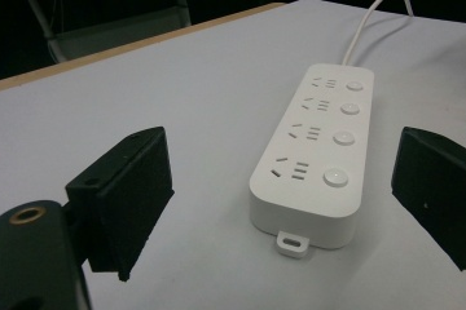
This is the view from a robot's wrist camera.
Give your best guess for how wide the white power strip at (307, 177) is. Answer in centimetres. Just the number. 6.7
